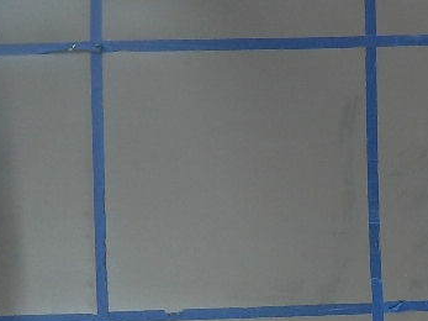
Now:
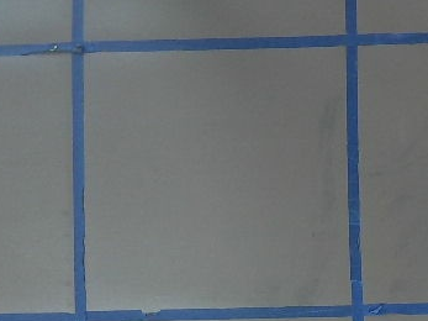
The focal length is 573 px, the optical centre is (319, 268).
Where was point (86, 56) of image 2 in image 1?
[106, 55]
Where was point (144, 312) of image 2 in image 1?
[167, 312]
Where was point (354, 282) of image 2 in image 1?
[374, 280]
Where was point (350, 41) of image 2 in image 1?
[370, 42]
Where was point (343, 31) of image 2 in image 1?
[362, 32]
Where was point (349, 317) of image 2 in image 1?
[369, 315]
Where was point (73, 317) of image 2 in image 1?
[95, 318]
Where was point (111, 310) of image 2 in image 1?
[134, 310]
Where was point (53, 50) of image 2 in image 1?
[72, 49]
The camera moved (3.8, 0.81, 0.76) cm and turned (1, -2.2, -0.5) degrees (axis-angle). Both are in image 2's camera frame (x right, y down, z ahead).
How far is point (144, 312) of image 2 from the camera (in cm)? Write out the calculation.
In image 1: (167, 312)
Lens distortion: small
Corrected for the turn = (167, 312) rotated by (-1, 2.2, 0.5) degrees = (190, 320)
Parallax in x = 190 − 144 = 46 px
Pixels from centre = 190 − 319 = -129 px
Depth = (focal length × move right − pixels from centre × move ahead) ÷ parallax = (573 × 3.8 − (-129) × 0.76) ÷ 46 = (2177.4 − (-98.04)) ÷ 46 = 2275.44 ÷ 46 = 49.5 cm
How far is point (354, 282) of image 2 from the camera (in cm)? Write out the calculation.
In image 1: (374, 280)
Lens distortion: small
Corrected for the turn = (374, 280) rotated by (-1, 2.2, 0.5) degrees = (396, 291)
Parallax in x = 396 − 354 = 42 px
Pixels from centre = 396 − 319 = 77 px
Depth = (focal length × move right − pixels from centre × move ahead) ÷ parallax = (573 × 3.8 − 77 × 0.76) ÷ 42 = (2177.4 − 58.52) ÷ 42 = 2118.88 ÷ 42 = 50.4 cm
